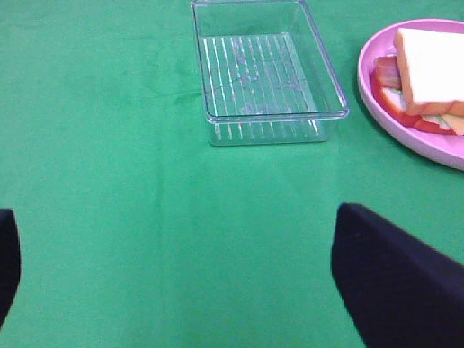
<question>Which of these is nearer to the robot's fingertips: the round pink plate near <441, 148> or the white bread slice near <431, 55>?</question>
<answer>the round pink plate</answer>
